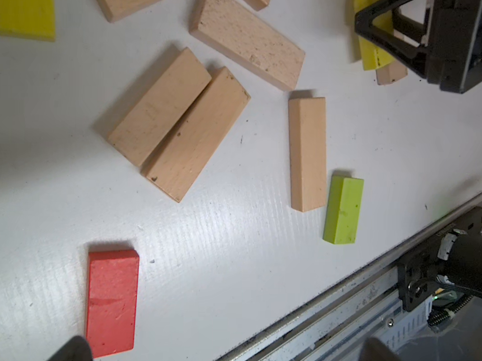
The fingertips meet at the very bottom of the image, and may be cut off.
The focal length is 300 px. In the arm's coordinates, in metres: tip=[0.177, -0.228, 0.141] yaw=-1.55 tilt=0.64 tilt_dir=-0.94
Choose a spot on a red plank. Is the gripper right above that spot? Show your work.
Red plank: pixel (114, 266)
Where the gripper would land: (129, 245)
Error right in the picture ≈ -0.011 m
Error up in the picture ≈ -0.009 m
Picture right, in the arm's axes = (cos(yaw), sin(yaw)) = (cos(-1.55), sin(-1.55)) = (0.021, -1.000)
Picture up, in the arm's axes = (-sin(yaw), cos(yaw)) = (1.000, 0.021)
Move = error right × picture right + error up × picture up = -0.011 × (0.021, -1.000) + (-0.009) × (1.000, 0.021) = (-0.009, 0.011) m
Goal = tip + move = (0.177, -0.228) + (-0.009, 0.011) = (0.168, -0.217) m
Distance to move = √((-0.009)² + 0.011²) = 0.014 m
Lined up (within 0.02 m)? 0.014 < 0.02, so yes
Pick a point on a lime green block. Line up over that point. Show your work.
Lime green block: pixel (346, 187)
Where the gripper would land: (129, 245)
Error right in the picture ≈ 0.193 m
Error up in the picture ≈ 0.023 m
Picture right, in the arm's axes = (cos(yaw), sin(yaw)) = (cos(-1.55), sin(-1.55)) = (0.021, -1.000)
Picture up, in the arm's axes = (-sin(yaw), cos(yaw)) = (1.000, 0.021)
Move = error right × picture right + error up × picture up = 0.193 × (0.021, -1.000) + 0.023 × (1.000, 0.021) = (0.027, -0.193) m
Goal = tip + move = (0.177, -0.228) + (0.027, -0.193) = (0.204, -0.421) m
Distance to move = √(0.027² + (-0.193)²) = 0.195 m
Lined up before moving (within 0.02 m)? 0.195 ≥ 0.02, so no
